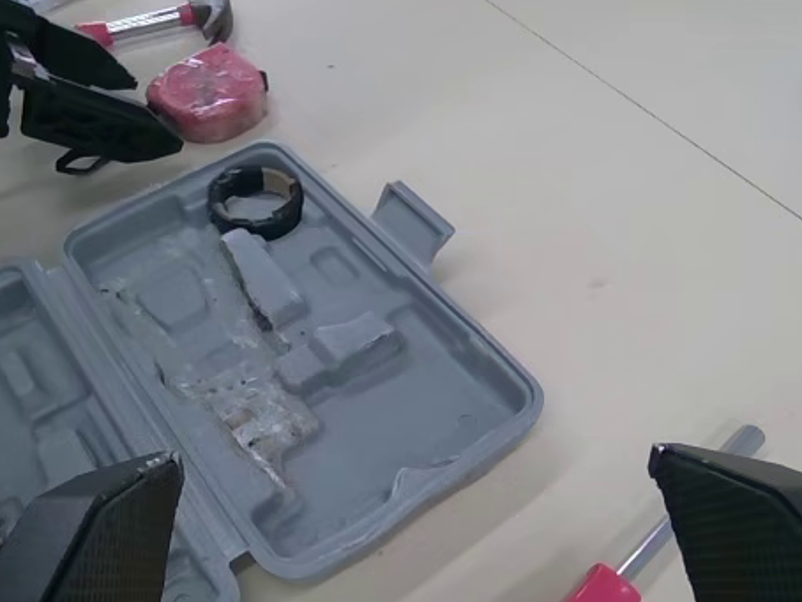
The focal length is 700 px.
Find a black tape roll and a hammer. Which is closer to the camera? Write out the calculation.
Black tape roll: pixel (242, 182), depth: about 33.2 cm
Hammer: pixel (207, 11), depth: about 41.9 cm
Comparison: 33.2 < 41.9
Answer: black tape roll
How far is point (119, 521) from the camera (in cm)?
7.9
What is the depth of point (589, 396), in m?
0.272
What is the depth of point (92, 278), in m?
0.314
